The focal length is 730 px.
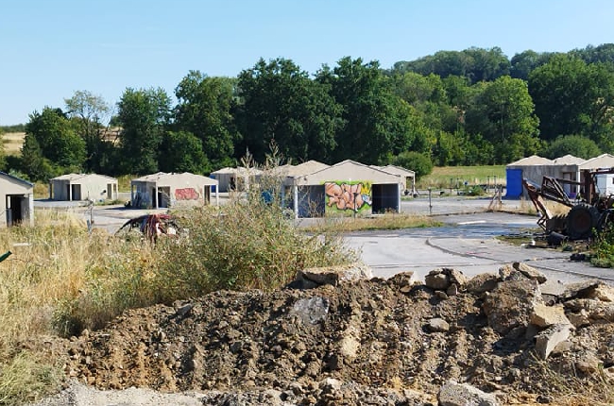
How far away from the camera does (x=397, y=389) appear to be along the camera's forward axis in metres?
7.57

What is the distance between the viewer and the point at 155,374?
849cm

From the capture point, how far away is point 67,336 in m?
10.3

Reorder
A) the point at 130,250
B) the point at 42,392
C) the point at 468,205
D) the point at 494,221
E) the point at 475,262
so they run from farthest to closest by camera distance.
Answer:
1. the point at 468,205
2. the point at 494,221
3. the point at 475,262
4. the point at 130,250
5. the point at 42,392

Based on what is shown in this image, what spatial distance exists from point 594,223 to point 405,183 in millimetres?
46593

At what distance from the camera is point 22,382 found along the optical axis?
797cm

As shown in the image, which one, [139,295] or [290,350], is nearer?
[290,350]

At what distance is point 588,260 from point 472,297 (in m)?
13.7

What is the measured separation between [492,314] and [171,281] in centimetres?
502

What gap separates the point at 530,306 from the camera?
27.9 ft

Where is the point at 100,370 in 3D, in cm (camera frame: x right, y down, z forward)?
(-247, 201, 869)

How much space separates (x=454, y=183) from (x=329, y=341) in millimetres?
69263

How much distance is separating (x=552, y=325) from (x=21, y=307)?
7.47 meters

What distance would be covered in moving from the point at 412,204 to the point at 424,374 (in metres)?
47.5

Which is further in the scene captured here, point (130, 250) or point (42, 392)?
point (130, 250)

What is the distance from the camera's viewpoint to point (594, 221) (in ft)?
84.6

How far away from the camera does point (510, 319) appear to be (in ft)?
27.6

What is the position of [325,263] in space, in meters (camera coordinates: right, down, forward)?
(0.29, 0.95, 11.34)

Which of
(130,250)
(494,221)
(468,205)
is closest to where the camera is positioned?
(130,250)

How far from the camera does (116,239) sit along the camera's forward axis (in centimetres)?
1666

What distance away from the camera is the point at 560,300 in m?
9.22

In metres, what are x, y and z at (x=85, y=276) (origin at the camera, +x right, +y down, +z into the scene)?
(-4.06, 1.34, 13.30)
